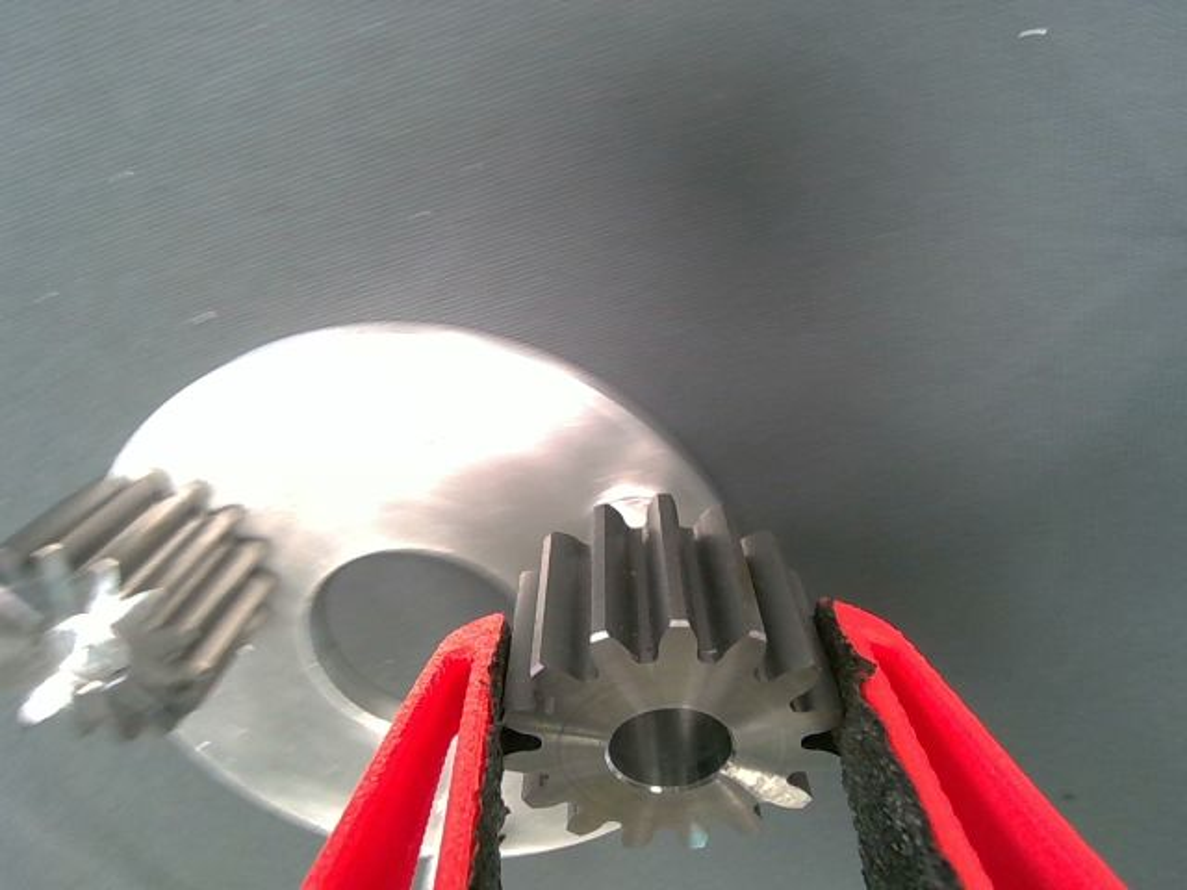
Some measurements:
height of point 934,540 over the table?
0.0 cm.

